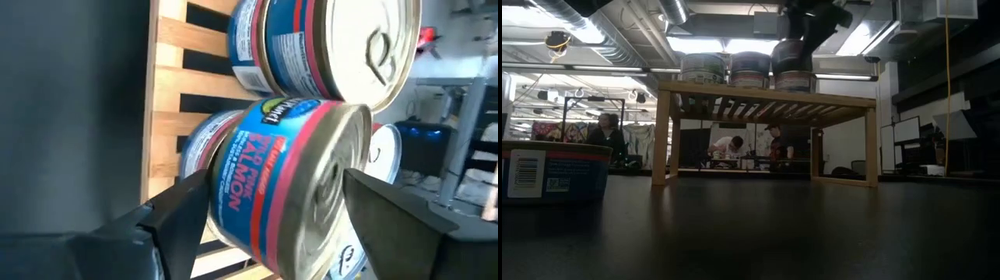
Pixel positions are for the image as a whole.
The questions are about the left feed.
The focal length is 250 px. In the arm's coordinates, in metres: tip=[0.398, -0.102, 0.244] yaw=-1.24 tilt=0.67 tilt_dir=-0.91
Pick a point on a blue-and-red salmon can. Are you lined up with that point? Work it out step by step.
Blue-and-red salmon can: pixel (288, 179)
Spot straight below the gripper: (134, 130)
Gap right in the image ~ -0.011 m (as if seen from straight overhead; perspective puts the point's pixel right of the landing spot)
Gap up in the image ~ 0.009 m (as if seen from straight overhead; perspective puts the point's pixel below the landing spot)
Image right, in the arm's axes = (cos(yaw), sin(yaw)) = (cos(-1.24), sin(-1.24)) = (0.325, -0.946)
Image up, in the arm's axes = (-sin(yaw), cos(yaw)) = (0.946, 0.325)
Move = gap right * image right + gap up * image up = -0.011 * (0.325, -0.946) + 0.009 * (0.946, 0.325) = (0.005, 0.013) m
Goal = tip + move = (0.398, -0.102) + (0.005, 0.013) = (0.403, -0.089) m
Length of the move = sqrt(0.005**2 + 0.013**2) = 0.014 m
Lined up (within 0.02 m)? 0.014 < 0.02, so yes
